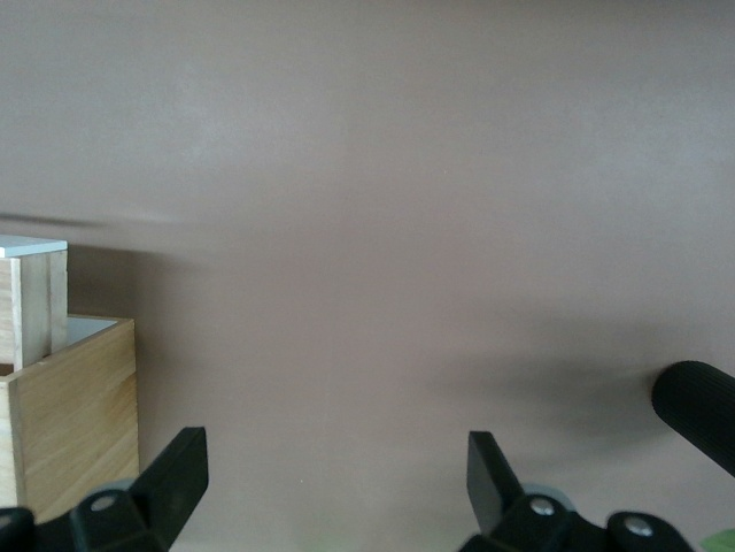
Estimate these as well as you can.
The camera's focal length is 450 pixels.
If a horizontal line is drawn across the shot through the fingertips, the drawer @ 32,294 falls above it.
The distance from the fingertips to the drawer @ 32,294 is 41 centimetres.
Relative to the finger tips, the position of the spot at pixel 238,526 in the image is lower.
